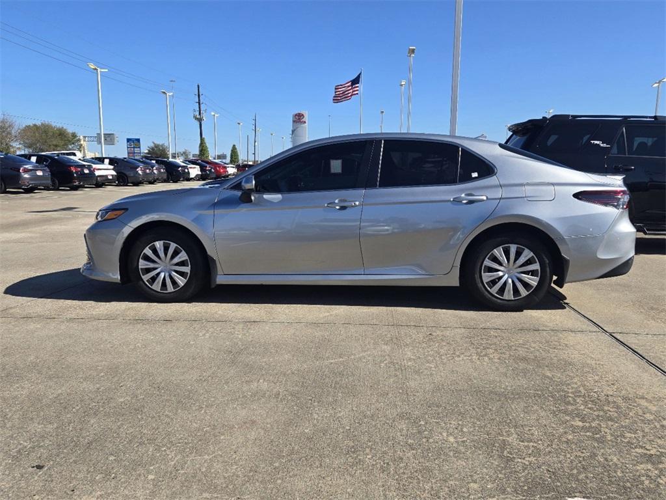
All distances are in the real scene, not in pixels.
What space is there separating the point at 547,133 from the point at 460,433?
5.72 meters

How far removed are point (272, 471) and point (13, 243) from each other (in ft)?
25.8

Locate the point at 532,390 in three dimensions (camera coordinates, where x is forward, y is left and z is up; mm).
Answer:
(2975, -1221, -856)

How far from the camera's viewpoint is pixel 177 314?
14.5 ft

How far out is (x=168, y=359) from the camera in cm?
342

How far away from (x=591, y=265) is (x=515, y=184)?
100 cm

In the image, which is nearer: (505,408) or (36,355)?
(505,408)

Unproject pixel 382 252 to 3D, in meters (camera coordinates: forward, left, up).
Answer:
(4.44, -0.45, -0.02)

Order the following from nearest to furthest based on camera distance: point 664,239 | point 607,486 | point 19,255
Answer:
point 607,486 < point 19,255 < point 664,239

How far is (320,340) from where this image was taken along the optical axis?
3.77 meters

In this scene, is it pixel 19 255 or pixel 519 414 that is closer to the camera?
pixel 519 414

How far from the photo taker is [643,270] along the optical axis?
6371 millimetres

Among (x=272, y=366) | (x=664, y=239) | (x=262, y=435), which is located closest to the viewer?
(x=262, y=435)

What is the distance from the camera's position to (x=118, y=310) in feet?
14.8

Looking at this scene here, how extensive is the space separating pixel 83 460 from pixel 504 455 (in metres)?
1.99

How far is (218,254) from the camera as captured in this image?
4.58 m

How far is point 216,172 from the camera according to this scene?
4331cm

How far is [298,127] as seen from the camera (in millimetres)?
39625

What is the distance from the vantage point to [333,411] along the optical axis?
273cm

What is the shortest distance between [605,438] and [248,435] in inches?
71.4

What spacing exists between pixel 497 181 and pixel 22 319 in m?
4.36

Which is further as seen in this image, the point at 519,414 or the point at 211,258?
the point at 211,258

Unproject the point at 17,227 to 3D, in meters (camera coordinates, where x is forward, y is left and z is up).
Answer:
(10.17, 6.59, 0.47)
